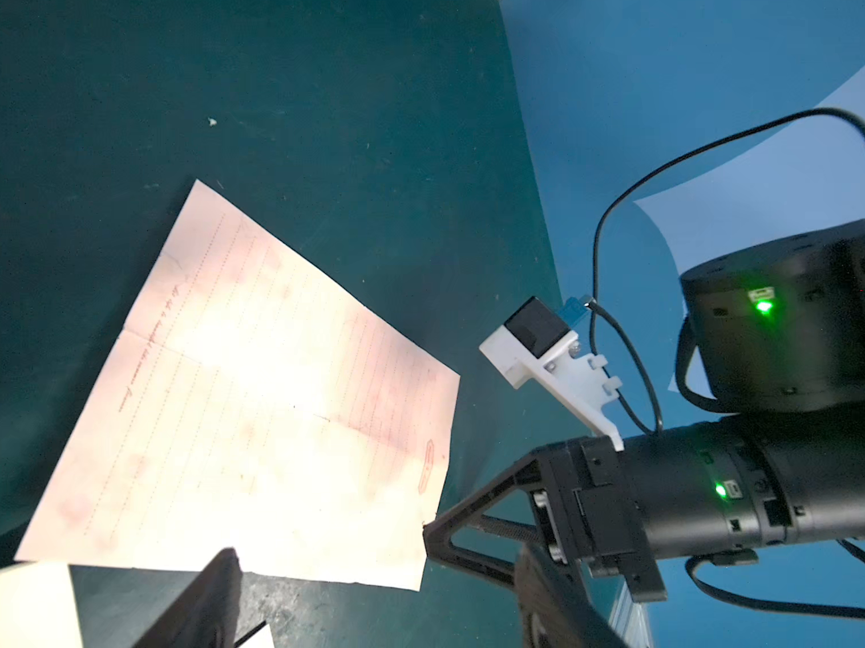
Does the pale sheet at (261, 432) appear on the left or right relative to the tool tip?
Left.
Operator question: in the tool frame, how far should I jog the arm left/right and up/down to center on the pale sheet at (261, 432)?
Left: 0.054 meters, then down: 0.031 meters.
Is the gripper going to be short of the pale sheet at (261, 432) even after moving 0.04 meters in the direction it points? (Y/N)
Y.
